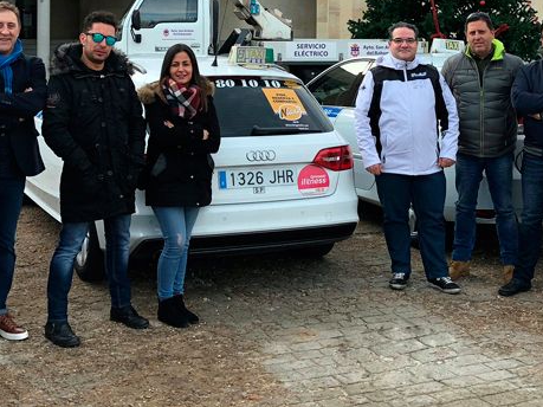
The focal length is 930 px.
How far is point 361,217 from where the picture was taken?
9110 millimetres

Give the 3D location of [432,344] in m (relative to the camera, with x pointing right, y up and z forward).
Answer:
(0.93, -0.82, 5.40)

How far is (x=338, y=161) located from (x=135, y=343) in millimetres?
1891

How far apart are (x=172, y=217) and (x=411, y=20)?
980 cm

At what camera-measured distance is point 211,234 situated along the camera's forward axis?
229 inches

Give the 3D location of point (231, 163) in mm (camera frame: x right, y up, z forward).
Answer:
(-255, 251, 5888)

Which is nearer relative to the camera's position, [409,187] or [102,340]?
[102,340]

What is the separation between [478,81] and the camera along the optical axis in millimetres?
6502

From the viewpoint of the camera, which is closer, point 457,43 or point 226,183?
point 226,183

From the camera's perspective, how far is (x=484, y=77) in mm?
6499

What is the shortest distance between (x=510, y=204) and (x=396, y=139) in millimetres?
987

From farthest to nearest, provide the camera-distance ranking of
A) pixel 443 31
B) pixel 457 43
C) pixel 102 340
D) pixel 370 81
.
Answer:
pixel 443 31
pixel 457 43
pixel 370 81
pixel 102 340

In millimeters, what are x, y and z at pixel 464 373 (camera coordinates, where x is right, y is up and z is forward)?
(1024, -902, 4940)

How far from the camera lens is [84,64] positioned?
526 centimetres

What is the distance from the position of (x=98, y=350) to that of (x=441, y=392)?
191cm

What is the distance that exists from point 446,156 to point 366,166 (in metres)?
0.55

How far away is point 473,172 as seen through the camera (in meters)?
6.58

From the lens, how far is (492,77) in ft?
21.3

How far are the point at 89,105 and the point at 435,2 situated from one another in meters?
9.67

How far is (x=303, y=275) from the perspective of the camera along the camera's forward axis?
685cm

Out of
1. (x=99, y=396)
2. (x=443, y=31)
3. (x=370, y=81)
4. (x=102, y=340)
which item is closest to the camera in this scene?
(x=99, y=396)

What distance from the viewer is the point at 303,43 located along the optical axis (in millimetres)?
16303
